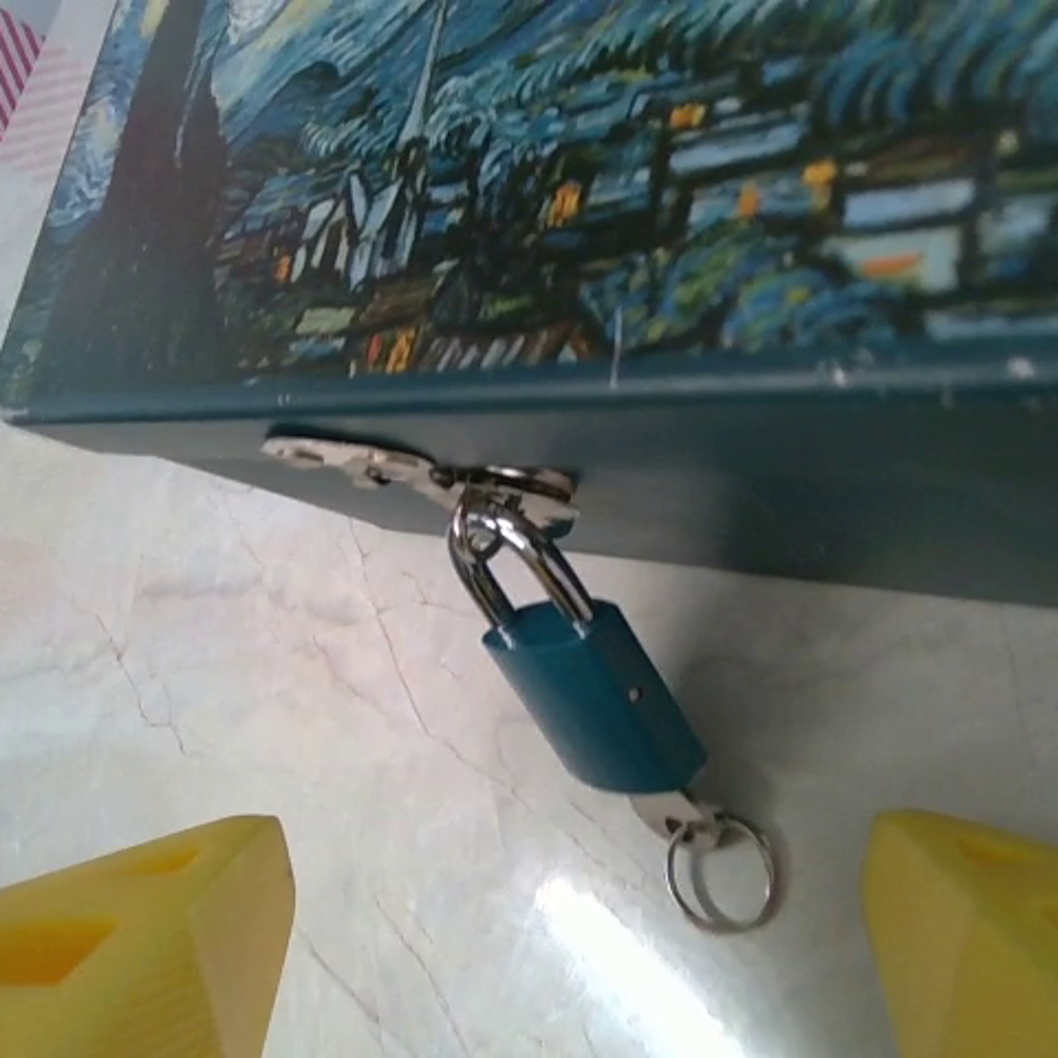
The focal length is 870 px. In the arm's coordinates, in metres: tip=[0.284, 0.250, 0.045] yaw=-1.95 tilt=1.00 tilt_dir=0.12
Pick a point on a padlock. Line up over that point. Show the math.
Padlock: pixel (567, 651)
Going straight down, the gripper lands at: (727, 860)
Gap right in the picture ≈ 0.002 m
Gap up in the picture ≈ 0.021 m
Picture right, in the arm's axes = (cos(yaw), sin(yaw)) = (cos(-1.95), sin(-1.95)) = (-0.370, -0.929)
Picture up, in the arm's axes = (-sin(yaw), cos(yaw)) = (0.929, -0.370)
Move = gap right * picture right + gap up * picture up = 0.002 * (-0.370, -0.929) + 0.021 * (0.929, -0.370) = (0.019, -0.010) m
New position = tip + move = (0.284, 0.250) + (0.019, -0.010) = (0.303, 0.240) m
Length of the move = sqrt(0.019^2 + (-0.010)^2) = 0.021 m
Lined up before moving (within 0.02 m)? 0.021 >= 0.02, so no
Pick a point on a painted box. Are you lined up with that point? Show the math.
Painted box: pixel (882, 292)
Going straight down, the gripper lands at: (727, 860)
Gap right in the picture ≈ 0.050 m
Gap up in the picture ≈ 0.025 m
Picture right, in the arm's axes = (cos(yaw), sin(yaw)) = (cos(-1.95), sin(-1.95)) = (-0.370, -0.929)
Picture up, in the arm's axes = (-sin(yaw), cos(yaw)) = (0.929, -0.370)
Move = gap right * picture right + gap up * picture up = 0.050 * (-0.370, -0.929) + 0.025 * (0.929, -0.370) = (0.005, -0.056) m
New position = tip + move = (0.284, 0.250) + (0.005, -0.056) = (0.289, 0.194) m
Length of the move = sqrt(0.005^2 + (-0.056)^2) = 0.056 m
Lined up (within 0.02 m)? 0.056 >= 0.02, so no
